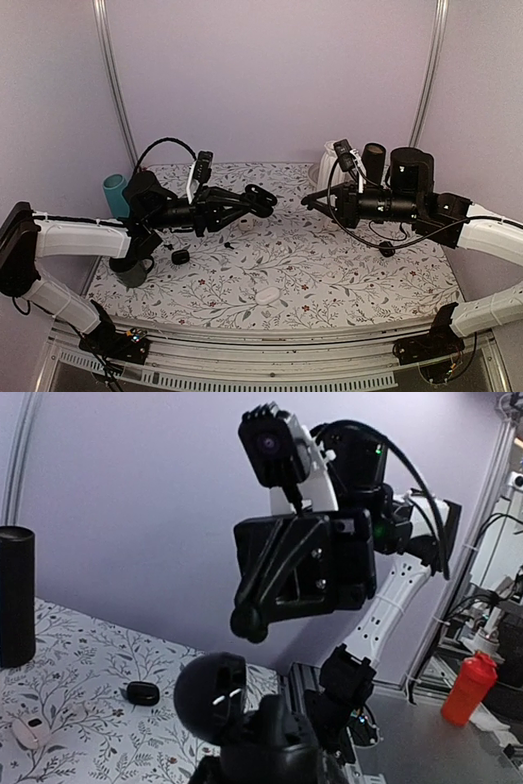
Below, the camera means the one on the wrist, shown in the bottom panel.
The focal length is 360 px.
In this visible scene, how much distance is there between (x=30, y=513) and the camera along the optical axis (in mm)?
707

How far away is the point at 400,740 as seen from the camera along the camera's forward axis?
61.8 cm

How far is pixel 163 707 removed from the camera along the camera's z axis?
1.767ft

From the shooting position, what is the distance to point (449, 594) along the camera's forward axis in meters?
0.748

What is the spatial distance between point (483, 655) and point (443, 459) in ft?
1.459

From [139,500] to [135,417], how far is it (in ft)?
0.568

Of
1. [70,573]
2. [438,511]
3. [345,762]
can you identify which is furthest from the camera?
[70,573]

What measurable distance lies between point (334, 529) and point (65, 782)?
0.397 metres

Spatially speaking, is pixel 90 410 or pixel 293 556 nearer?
pixel 293 556

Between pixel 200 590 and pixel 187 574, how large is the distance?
0.141ft

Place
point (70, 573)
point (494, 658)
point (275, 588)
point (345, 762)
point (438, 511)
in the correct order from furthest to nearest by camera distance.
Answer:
point (494, 658)
point (70, 573)
point (345, 762)
point (438, 511)
point (275, 588)

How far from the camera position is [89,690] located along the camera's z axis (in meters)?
0.511

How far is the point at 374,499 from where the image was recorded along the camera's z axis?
12.59 inches

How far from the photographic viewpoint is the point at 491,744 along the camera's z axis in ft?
2.193

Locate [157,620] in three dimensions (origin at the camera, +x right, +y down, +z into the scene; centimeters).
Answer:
(-22.8, 7.3, 77.6)

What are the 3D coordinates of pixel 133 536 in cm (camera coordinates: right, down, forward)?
(-26.8, -10.6, 72.2)

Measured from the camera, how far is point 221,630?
2.561ft

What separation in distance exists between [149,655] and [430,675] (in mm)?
777

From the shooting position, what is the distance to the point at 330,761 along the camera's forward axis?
86 mm

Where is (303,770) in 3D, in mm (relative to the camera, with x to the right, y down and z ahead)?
(9, 41, 74)

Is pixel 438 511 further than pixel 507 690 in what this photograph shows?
No

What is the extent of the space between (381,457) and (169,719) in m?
0.455

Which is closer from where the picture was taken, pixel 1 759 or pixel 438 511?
pixel 1 759
